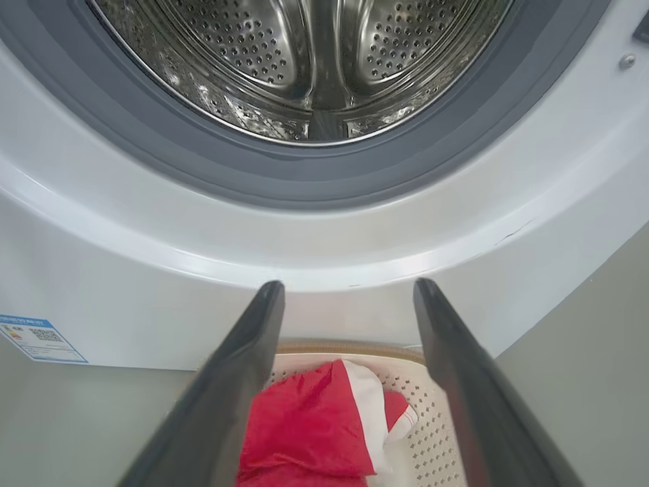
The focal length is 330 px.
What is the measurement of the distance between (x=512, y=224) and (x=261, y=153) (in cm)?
21.8

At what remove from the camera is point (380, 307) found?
336 millimetres

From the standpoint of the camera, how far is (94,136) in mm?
231

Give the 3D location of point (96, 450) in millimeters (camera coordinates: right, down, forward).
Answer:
(-276, 250, 393)

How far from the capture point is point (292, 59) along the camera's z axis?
53.8 cm

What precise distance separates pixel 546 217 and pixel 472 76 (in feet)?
0.41

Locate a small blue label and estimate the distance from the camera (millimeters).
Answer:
(34,337), 385 millimeters

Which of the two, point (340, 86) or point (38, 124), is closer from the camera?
point (38, 124)

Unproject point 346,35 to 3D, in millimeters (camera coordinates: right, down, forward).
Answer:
(35, -311, 501)

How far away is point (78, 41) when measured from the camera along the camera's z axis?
208 millimetres

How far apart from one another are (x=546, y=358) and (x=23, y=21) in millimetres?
766

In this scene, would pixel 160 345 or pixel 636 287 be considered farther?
pixel 636 287

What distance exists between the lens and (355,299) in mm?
326

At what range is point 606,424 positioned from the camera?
1.586ft

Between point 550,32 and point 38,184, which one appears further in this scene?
point 38,184

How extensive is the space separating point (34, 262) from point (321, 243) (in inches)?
9.67

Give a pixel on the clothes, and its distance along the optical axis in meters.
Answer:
[314, 426], 0.339 meters

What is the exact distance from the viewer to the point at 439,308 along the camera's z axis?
0.09 m

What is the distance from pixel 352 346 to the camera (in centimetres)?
36.9
